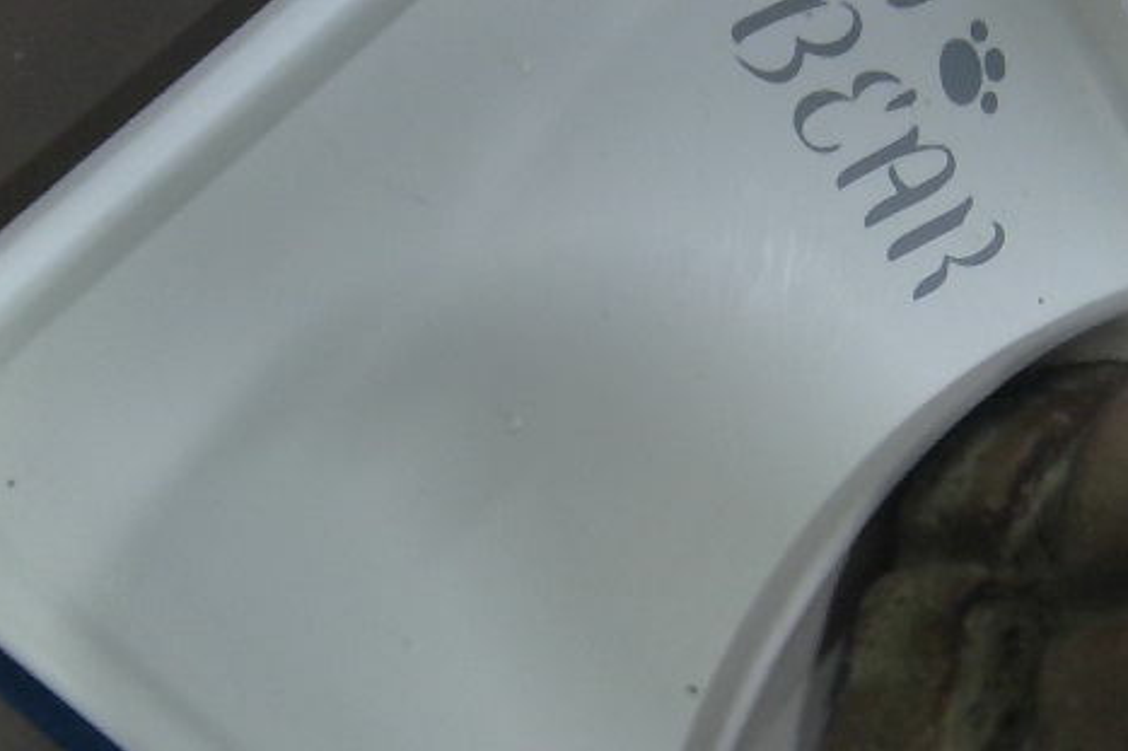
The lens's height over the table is 21.5 cm.
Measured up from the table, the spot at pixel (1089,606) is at 12.0 cm.
